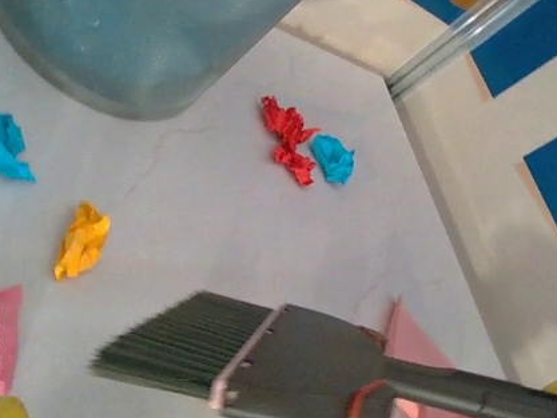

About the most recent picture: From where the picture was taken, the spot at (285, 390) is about 0.196 m away.
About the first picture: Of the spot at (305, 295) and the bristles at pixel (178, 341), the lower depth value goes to the bristles at pixel (178, 341).
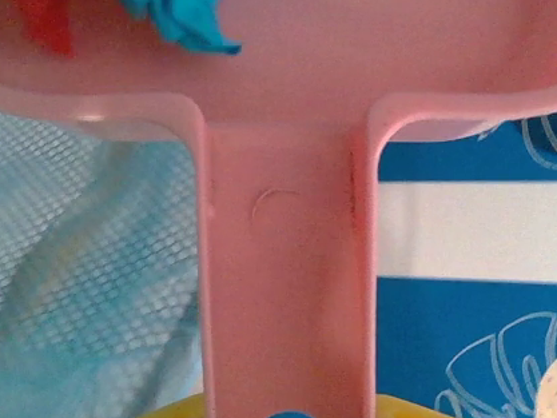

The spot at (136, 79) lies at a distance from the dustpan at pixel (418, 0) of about 0.063 m.
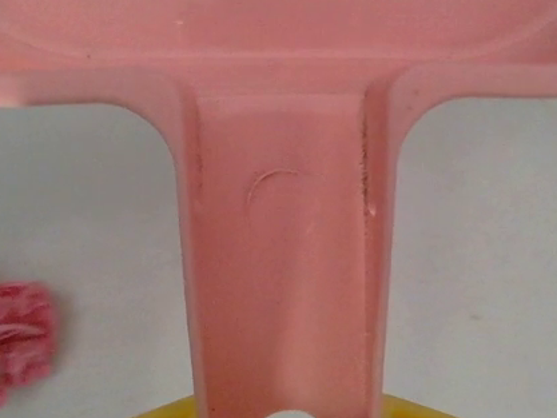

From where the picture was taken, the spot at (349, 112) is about 0.067 m away.
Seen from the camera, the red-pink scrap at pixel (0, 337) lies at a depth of 0.218 m.
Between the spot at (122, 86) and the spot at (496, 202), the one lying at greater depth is the spot at (496, 202).
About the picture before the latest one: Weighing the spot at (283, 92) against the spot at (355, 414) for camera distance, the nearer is the spot at (355, 414).
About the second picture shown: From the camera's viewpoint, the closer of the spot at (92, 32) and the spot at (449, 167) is the spot at (92, 32).
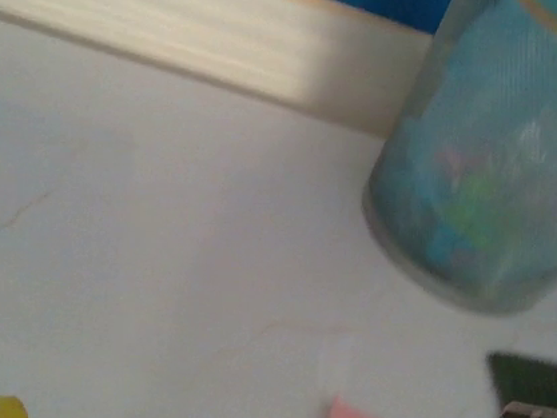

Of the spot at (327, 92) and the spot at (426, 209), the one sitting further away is the spot at (327, 92).
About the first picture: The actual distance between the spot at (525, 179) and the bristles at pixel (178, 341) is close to 0.696 m.
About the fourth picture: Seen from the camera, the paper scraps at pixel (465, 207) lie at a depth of 0.408 m.
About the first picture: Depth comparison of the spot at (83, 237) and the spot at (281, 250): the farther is the spot at (281, 250).
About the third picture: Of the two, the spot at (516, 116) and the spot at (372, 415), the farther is the spot at (516, 116).
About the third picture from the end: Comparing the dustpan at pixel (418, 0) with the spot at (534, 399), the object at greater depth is the spot at (534, 399).
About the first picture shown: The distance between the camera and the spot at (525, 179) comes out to 0.783 m.
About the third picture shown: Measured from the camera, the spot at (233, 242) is 0.070 m away.
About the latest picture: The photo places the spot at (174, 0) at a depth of 0.557 m.
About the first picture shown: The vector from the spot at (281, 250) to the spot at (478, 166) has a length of 0.462 m.
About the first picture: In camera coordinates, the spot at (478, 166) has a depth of 0.840 m.
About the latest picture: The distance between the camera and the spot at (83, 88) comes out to 0.531 m.
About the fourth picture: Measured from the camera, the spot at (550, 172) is 0.354 m away.
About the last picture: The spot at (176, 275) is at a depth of 0.407 m.
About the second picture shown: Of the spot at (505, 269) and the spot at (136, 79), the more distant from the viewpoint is the spot at (505, 269).
